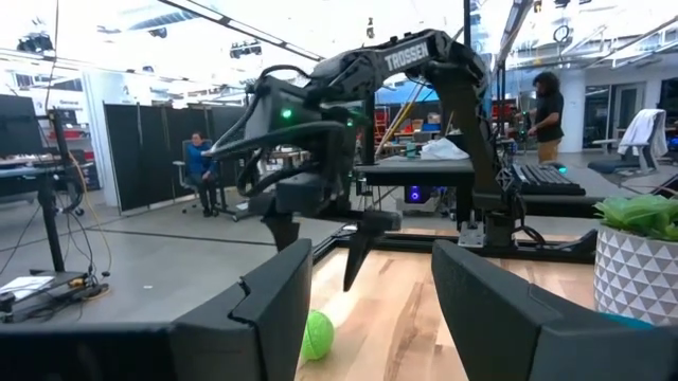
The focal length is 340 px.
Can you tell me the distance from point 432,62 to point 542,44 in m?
5.164

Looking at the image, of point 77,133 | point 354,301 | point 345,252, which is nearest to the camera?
point 354,301

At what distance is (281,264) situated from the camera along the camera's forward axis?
0.279 ft

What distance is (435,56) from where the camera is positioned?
0.527 meters

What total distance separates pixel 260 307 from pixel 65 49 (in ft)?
18.578

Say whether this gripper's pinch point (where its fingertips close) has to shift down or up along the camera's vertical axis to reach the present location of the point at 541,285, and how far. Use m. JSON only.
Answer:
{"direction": "down", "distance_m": 0.137}

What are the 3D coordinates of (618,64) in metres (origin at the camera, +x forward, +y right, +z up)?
(4.455, 3.627, 1.706)

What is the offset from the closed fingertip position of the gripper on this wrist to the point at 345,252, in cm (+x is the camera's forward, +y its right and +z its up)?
(67.6, -0.1, -11.5)

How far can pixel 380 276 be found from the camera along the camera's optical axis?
0.652 meters

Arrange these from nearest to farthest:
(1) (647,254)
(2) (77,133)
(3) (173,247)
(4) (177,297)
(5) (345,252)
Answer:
1. (1) (647,254)
2. (5) (345,252)
3. (4) (177,297)
4. (3) (173,247)
5. (2) (77,133)

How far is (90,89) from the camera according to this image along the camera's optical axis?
4.332 m

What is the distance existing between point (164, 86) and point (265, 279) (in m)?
5.731

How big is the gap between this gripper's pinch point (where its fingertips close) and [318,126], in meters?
0.274

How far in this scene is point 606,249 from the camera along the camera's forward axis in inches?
18.44

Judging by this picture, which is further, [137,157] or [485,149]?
[137,157]

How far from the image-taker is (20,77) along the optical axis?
399.1cm

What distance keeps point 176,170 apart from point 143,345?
539.0cm

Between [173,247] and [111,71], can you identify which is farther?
[111,71]

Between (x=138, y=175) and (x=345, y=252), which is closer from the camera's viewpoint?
(x=345, y=252)

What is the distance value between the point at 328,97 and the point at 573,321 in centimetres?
35.1

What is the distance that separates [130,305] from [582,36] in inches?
228.91

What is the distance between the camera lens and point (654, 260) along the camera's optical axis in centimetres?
41.4

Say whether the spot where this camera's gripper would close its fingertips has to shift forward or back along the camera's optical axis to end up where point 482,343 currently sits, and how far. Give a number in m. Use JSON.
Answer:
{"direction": "back", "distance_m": 0.033}

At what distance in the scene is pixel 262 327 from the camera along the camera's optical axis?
6.0 centimetres

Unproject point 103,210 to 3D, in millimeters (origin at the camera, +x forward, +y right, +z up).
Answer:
(4737, -3327, -228)

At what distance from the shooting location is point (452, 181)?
3.302 feet

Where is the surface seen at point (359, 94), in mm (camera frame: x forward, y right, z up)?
(408, 21, 118)
